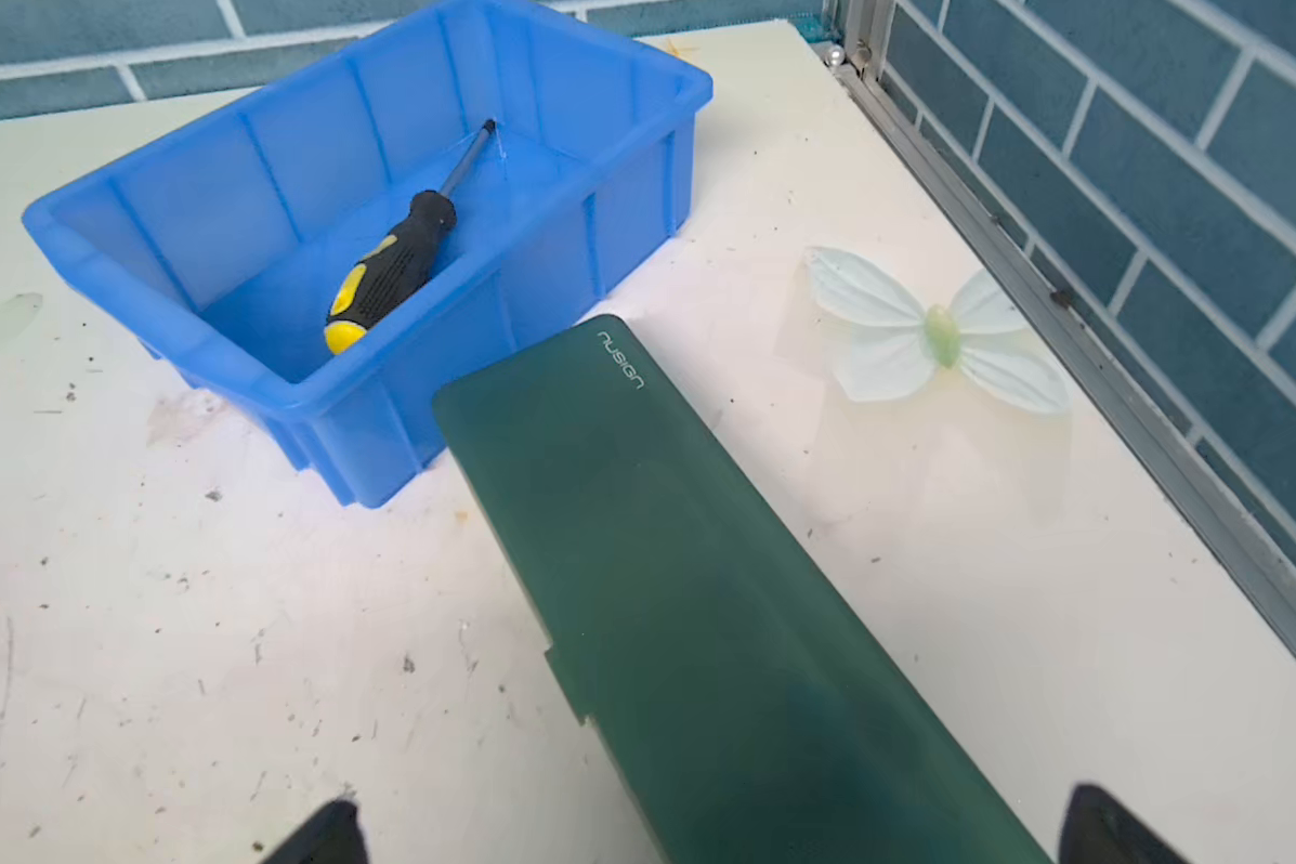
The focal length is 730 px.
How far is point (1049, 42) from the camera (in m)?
0.354
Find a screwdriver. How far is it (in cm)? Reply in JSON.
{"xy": [392, 272], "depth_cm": 27.2}
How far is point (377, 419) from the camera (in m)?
0.222
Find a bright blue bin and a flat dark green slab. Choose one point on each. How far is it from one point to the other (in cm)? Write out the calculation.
Bright blue bin: pixel (364, 417), depth: about 21.7 cm
Flat dark green slab: pixel (711, 631), depth: about 19.7 cm
Offset across the image: about 11.6 cm
Depth offset = 21.7 - 19.7 = 2.0 cm
Total distance = sqrt(offset across the image^2 + depth offset^2) = sqrt(11.6^2 + 2.0^2) = 11.8 cm
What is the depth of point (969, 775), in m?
0.177
